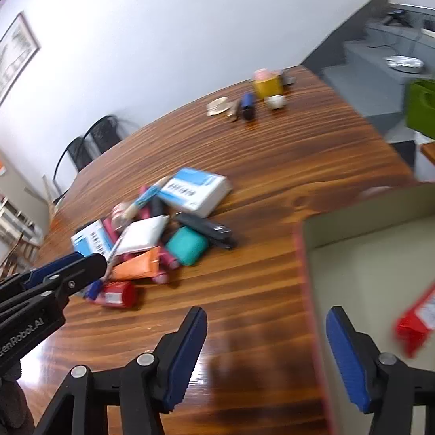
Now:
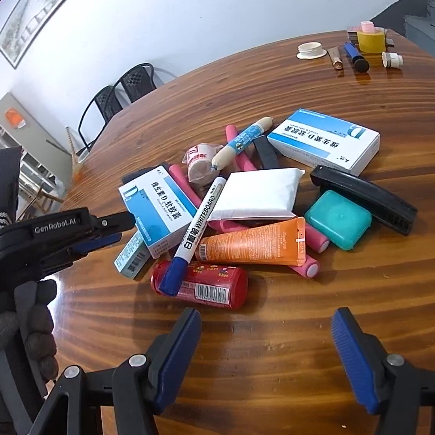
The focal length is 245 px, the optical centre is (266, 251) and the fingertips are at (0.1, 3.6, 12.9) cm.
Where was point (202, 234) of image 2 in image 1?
[113, 263]
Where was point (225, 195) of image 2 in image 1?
[125, 238]
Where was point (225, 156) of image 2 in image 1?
[129, 211]
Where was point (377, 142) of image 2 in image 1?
[223, 185]
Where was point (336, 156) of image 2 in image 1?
[190, 202]
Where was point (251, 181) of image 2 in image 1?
[138, 227]
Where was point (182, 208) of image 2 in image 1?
[107, 248]
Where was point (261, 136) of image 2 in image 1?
[157, 193]
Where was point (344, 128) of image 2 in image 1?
[203, 178]
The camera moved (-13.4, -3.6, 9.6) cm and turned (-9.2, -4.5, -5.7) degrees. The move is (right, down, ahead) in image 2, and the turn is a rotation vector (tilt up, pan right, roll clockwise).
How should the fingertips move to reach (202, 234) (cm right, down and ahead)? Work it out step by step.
Match in image 1: (113, 263)
Lens distortion: too large to triangulate
Estimated depth ≈ 21.8 cm
Right of the camera = (x − centre x) × depth / focal length = (202 − 266) × 21.8 / 245 = -5.7 cm
Down from the camera = (y − centre y) × depth / focal length = (234 − 251) × 21.8 / 245 = -1.5 cm
From the fingertips = (right, down, depth) − fingertips = (-5.7, -1.5, 21.8) − (0.1, 3.6, 12.9) = (-5.8, -5.1, 8.9) cm
Would closing now pinch that exact spot? no
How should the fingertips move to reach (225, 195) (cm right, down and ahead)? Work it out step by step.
Match in image 1: (125, 238)
Lens distortion: too large to triangulate
Estimated depth ≈ 22.2 cm
Right of the camera ≈ -3.8 cm
Down from the camera ≈ -5.2 cm
From the fingertips = (right, down, depth) − fingertips = (-3.8, -5.2, 22.2) − (0.1, 3.6, 12.9) = (-3.9, -8.8, 9.3) cm
Would closing now pinch that exact spot? no
